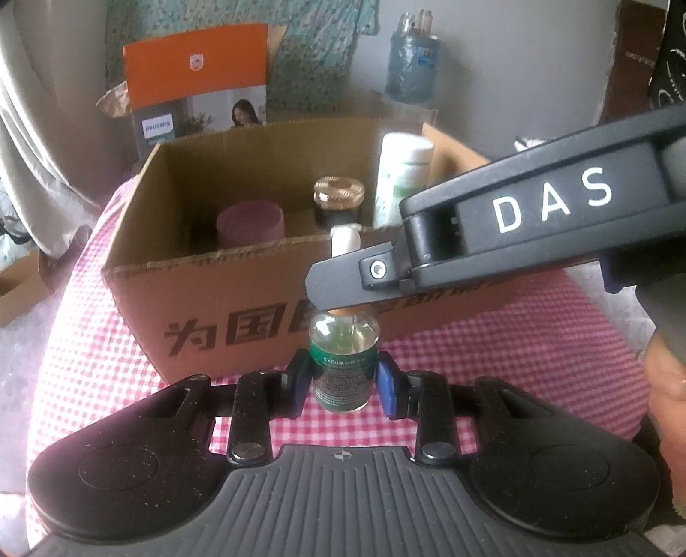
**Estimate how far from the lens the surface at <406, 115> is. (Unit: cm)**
141.5

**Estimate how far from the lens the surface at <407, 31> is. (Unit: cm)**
116.0

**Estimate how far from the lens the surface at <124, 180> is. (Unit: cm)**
114.8

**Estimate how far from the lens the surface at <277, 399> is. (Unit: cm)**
10.2

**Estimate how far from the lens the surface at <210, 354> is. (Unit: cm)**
19.1

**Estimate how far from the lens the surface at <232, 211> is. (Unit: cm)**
32.5

